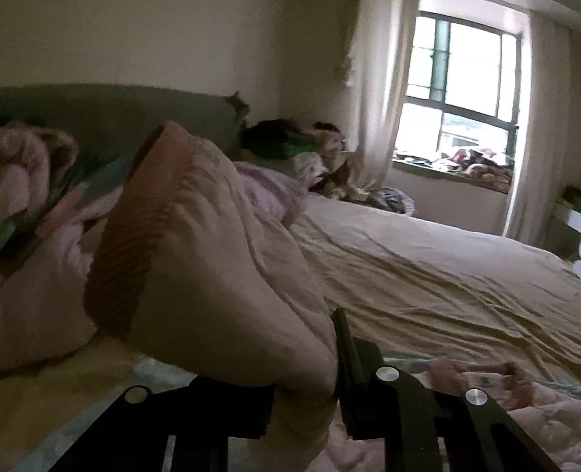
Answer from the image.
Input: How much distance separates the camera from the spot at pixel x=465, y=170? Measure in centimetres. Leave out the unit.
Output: 233
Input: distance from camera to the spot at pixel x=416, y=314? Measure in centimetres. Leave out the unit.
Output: 67
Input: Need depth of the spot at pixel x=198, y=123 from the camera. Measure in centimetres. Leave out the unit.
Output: 151
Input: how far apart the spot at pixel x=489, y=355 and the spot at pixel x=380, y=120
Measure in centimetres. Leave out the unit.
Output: 221
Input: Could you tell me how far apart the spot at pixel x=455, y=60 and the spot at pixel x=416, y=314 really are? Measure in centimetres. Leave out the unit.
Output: 318
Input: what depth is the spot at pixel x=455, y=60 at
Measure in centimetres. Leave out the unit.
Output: 244
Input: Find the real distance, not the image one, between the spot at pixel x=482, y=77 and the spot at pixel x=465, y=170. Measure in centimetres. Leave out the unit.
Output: 126
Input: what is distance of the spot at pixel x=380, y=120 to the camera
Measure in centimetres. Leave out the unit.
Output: 229
